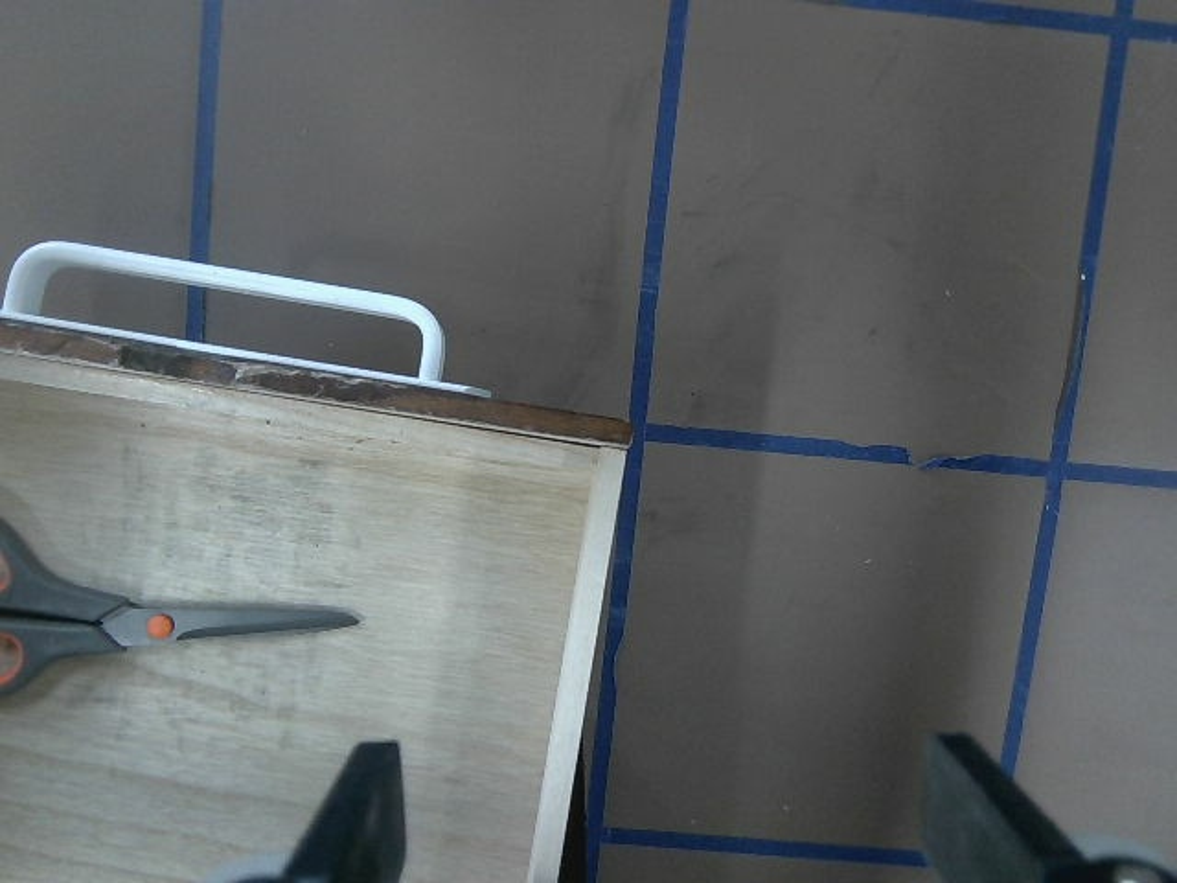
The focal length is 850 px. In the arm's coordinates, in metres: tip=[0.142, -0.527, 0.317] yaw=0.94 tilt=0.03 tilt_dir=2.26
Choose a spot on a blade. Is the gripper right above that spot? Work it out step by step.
Blade: at (137, 626)
Where the gripper would land: (611, 510)
Offset right in the image ≈ -0.192 m
Offset up in the image ≈ -0.022 m
Image right, in the arm's axes = (cos(yaw), sin(yaw)) = (cos(0.94), sin(0.94)) = (0.590, 0.808)
Image up, in the arm's axes = (-sin(yaw), cos(yaw)) = (-0.808, 0.590)
Move = offset right × image right + offset up × image up = -0.192 × (0.590, 0.808) + (-0.022) × (-0.808, 0.590) = (-0.096, -0.168) m
New position = tip + move = (0.142, -0.527) + (-0.096, -0.168) = (0.046, -0.695) m
Distance to move = √((-0.096)² + (-0.168)²) = 0.193 m
Lined up (within 0.02 m)? 0.193 ≥ 0.02, so no
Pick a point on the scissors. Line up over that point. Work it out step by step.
Scissors: at (56, 620)
Where the gripper would land: (611, 510)
Offset right in the image ≈ -0.223 m
Offset up in the image ≈ -0.020 m
Image right, in the arm's axes = (cos(yaw), sin(yaw)) = (cos(0.94), sin(0.94)) = (0.590, 0.808)
Image up, in the arm's axes = (-sin(yaw), cos(yaw)) = (-0.808, 0.590)
Move = offset right × image right + offset up × image up = -0.223 × (0.590, 0.808) + (-0.020) × (-0.808, 0.590) = (-0.115, -0.192) m
New position = tip + move = (0.142, -0.527) + (-0.115, -0.192) = (0.027, -0.719) m
Distance to move = √((-0.115)² + (-0.192)²) = 0.224 m
Already lined up (within 0.02 m)? 0.224 ≥ 0.02, so no
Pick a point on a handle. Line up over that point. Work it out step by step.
Handle: at (34, 267)
Where the gripper would land: (611, 510)
Offset right in the image ≈ -0.223 m
Offset up in the image ≈ 0.119 m
Image right, in the arm's axes = (cos(yaw), sin(yaw)) = (cos(0.94), sin(0.94)) = (0.590, 0.808)
Image up, in the arm's axes = (-sin(yaw), cos(yaw)) = (-0.808, 0.590)
Move = offset right × image right + offset up × image up = -0.223 × (0.590, 0.808) + 0.119 × (-0.808, 0.590) = (-0.228, -0.110) m
New position = tip + move = (0.142, -0.527) + (-0.228, -0.110) = (-0.086, -0.637) m
Distance to move = √((-0.228)² + (-0.110)²) = 0.253 m
Already lined up (within 0.02 m)? 0.253 ≥ 0.02, so no
